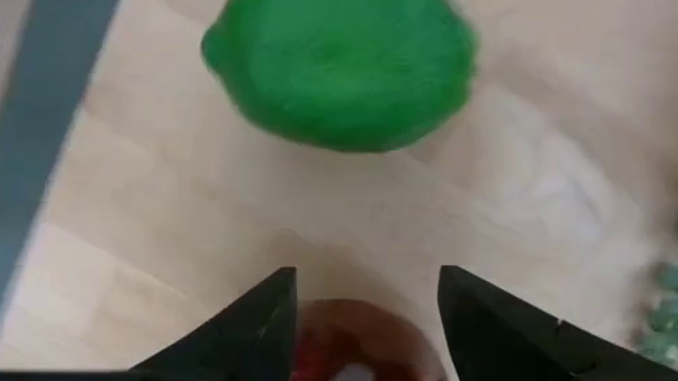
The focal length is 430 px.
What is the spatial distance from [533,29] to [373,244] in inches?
3.43

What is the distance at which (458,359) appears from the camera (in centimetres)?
9.3

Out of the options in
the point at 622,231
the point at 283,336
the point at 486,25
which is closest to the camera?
the point at 283,336

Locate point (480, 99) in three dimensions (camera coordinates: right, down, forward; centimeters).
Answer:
(4.6, -3.0, 14.3)

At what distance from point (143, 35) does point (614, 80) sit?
0.15 meters

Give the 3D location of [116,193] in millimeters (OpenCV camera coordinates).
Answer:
(-82, 1, 154)

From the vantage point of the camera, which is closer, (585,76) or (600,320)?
(585,76)

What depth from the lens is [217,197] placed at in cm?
15.4

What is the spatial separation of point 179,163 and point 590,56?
14.0 centimetres

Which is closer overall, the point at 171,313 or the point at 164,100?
the point at 164,100

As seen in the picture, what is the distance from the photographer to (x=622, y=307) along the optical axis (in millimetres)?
166

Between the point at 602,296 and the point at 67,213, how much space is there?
0.673 feet

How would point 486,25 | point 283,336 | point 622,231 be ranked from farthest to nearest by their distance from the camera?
point 622,231 > point 486,25 > point 283,336

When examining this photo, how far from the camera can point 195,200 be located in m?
0.15

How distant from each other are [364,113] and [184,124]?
0.07 metres

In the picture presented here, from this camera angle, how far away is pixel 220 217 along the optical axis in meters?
0.16

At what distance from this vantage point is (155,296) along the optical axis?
0.17 metres

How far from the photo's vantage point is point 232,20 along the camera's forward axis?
9.6cm

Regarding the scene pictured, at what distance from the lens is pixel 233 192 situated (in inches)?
6.05

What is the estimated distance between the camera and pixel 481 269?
0.16 metres

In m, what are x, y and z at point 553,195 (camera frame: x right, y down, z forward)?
(0.075, 0.002, 0.152)

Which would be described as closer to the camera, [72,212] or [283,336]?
[283,336]

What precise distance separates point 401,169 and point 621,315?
10.5 cm
